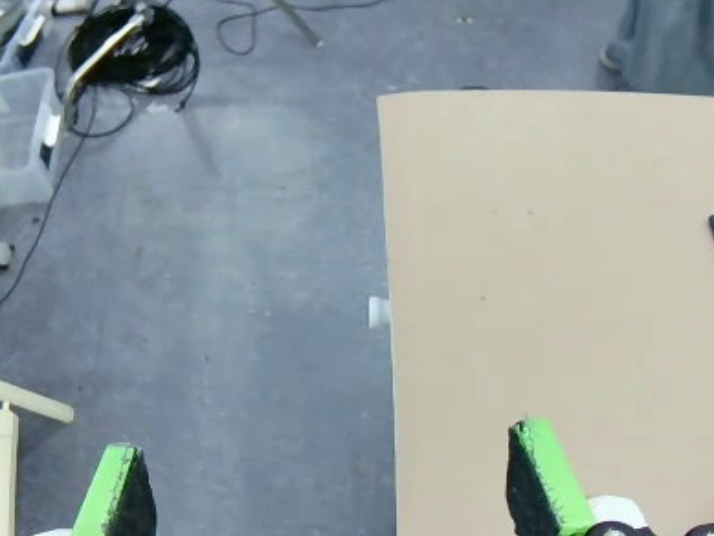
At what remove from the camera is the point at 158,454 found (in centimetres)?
134.1

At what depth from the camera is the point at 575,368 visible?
514 millimetres

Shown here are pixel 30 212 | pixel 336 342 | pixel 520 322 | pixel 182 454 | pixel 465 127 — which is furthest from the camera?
pixel 30 212

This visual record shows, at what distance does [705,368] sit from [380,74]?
4.771 ft

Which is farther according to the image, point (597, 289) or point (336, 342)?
point (336, 342)

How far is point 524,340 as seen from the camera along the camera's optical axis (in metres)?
0.53

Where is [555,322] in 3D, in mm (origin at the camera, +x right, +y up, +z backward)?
(164, -44, -532)

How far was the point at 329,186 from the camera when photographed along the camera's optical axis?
5.393 feet

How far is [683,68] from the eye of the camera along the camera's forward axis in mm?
1461

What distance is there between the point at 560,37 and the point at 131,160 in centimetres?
130.1

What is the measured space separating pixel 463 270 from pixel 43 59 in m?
1.85

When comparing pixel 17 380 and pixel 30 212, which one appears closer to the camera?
pixel 17 380

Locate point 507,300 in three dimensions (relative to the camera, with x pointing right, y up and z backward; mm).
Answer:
(125, -26, -541)

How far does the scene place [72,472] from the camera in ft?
4.32

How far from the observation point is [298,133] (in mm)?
1720

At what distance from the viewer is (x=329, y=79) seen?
1.80 metres

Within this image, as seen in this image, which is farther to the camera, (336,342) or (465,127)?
(336,342)

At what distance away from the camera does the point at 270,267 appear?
154.3 centimetres

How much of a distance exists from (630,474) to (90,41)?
1.92 m

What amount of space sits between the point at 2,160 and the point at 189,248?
2.228 ft

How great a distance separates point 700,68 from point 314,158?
39.65 inches

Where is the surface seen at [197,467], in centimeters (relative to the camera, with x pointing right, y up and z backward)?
(-33.2, -42.1, -133.1)

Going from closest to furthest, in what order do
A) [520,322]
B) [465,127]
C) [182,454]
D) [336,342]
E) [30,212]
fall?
[520,322]
[465,127]
[182,454]
[336,342]
[30,212]
